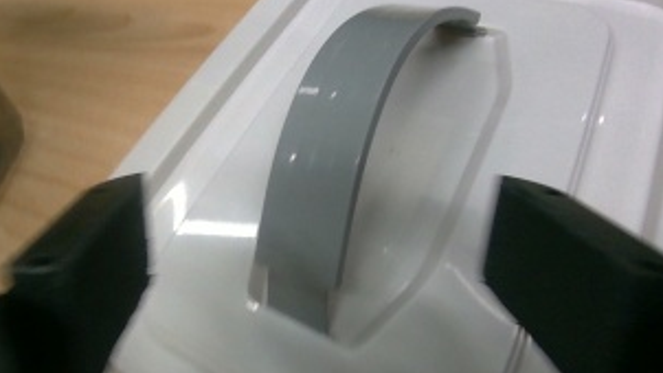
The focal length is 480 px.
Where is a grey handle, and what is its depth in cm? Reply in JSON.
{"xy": [343, 91], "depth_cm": 12.0}
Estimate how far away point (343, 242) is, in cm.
11.4
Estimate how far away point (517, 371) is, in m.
0.117
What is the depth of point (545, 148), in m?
0.151
